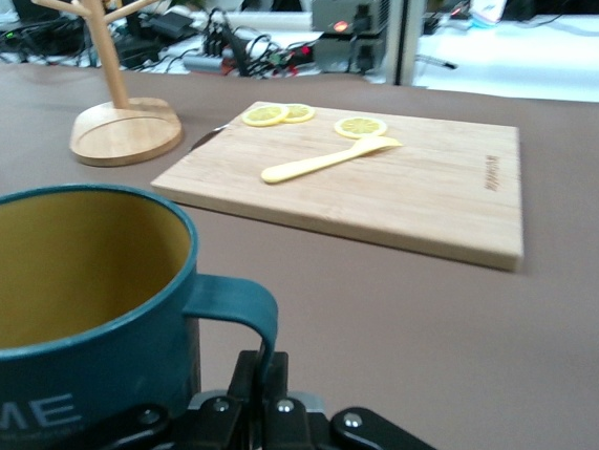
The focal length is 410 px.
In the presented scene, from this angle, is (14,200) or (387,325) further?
(387,325)

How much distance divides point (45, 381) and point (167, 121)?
505 millimetres

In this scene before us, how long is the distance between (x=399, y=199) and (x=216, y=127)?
0.297 m

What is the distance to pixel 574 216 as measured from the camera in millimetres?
352

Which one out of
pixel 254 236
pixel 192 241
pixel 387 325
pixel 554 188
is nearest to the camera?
pixel 192 241

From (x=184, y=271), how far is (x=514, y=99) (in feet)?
1.965

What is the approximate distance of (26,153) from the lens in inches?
20.00

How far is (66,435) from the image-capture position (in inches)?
3.81

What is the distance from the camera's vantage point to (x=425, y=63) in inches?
30.28

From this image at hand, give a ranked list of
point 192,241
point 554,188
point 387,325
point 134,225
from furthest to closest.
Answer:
point 554,188
point 387,325
point 134,225
point 192,241

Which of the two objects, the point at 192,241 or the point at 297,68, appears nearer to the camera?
the point at 192,241

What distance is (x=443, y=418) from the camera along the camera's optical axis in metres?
0.212

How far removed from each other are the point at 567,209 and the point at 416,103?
0.247 metres

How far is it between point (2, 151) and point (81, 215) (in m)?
0.492

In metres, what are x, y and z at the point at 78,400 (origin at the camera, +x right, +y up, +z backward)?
(-0.052, -0.041, -0.093)

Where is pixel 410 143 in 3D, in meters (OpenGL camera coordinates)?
(0.119, 0.088, -0.442)

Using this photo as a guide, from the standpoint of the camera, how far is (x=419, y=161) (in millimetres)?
408

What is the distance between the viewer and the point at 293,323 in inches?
10.53

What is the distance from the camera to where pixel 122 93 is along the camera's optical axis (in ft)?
1.918

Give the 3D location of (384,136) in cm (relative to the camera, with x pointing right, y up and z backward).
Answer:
(9.4, 9.8, -45.7)

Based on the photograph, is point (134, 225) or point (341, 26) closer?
point (134, 225)

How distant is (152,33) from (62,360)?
110.4 centimetres

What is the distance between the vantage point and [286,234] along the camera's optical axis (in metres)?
0.347
